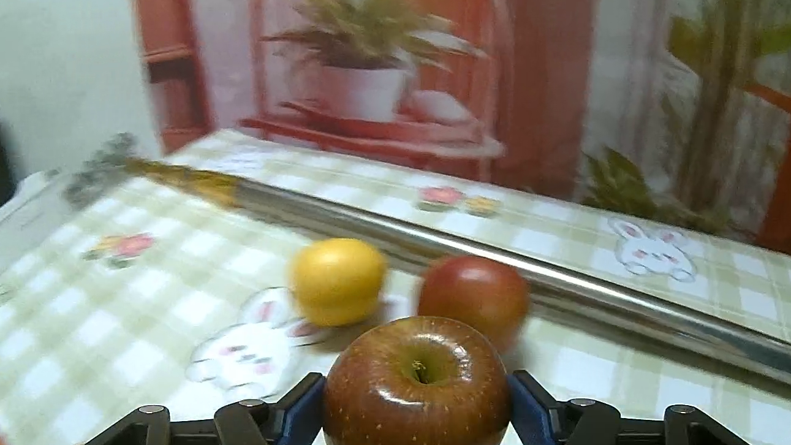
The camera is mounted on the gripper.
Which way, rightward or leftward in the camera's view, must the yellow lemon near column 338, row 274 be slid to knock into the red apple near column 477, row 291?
rightward
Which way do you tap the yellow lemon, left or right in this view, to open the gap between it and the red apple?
left
